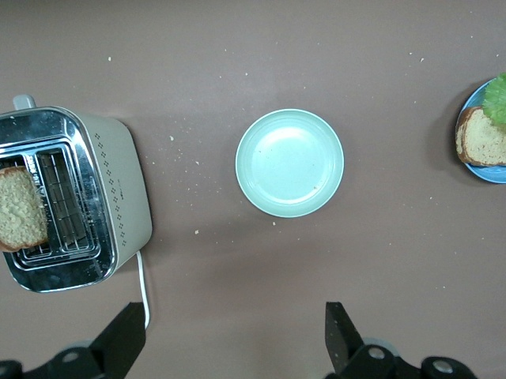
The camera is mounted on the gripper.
Prompt: Robot, how far forward along the approach axis is the toaster at (118, 181) from your fingertips?
Response: 30.0 centimeters.

Prompt: Can you confirm the toaster at (118, 181) lies to the right of the end effector?
Response: No.

Prompt: Along the gripper frame's vertical axis, how far is the toaster at (118, 181) from where the gripper points?
Response: Up by 5.2 centimeters.

